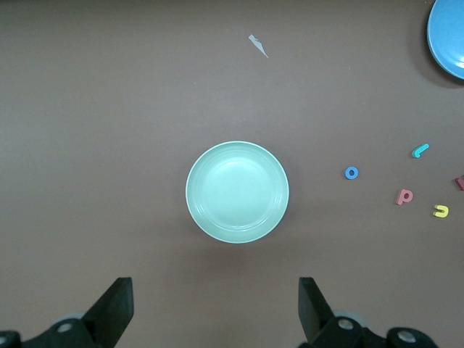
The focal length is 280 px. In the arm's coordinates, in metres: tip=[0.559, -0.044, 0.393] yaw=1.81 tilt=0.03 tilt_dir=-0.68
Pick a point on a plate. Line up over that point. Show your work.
Plate: pixel (237, 183)
Going straight down, the gripper lands at: (234, 187)
Gap right in the picture ~ 0.006 m
Gap up in the picture ~ 0.008 m
Picture right, in the arm's axes = (cos(yaw), sin(yaw)) = (cos(1.81), sin(1.81)) = (-0.237, 0.972)
Picture up, in the arm's axes = (-sin(yaw), cos(yaw)) = (-0.972, -0.237)
Move = gap right * picture right + gap up * picture up = 0.006 * (-0.237, 0.972) + 0.008 * (-0.972, -0.237) = (-0.009, 0.004) m
Goal = tip + move = (0.559, -0.044) + (-0.009, 0.004) = (0.550, -0.040) m
Distance to move = sqrt((-0.009)**2 + 0.004**2) = 0.010 m
Lined up to begin with (within 0.02 m)? 0.010 < 0.02, so yes
